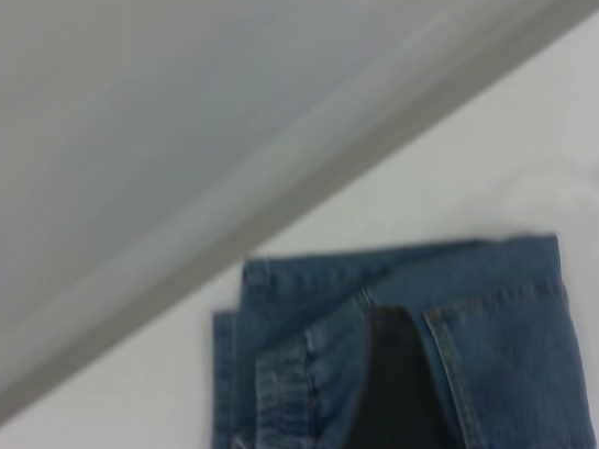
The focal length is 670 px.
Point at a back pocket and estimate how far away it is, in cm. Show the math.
Position in the image: (507, 340)
Endpoints: (454, 396), (580, 366)
Span in the image = √((580 - 454)² + (396 - 366)²) = 130 px
Actual span ≈ 9.5 cm
Depth = focal length × actual span / span in the image = 670 × 9.5 / 130 = 49.0 cm
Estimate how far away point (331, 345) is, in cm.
53.3
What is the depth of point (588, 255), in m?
0.53
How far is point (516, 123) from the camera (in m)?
0.59
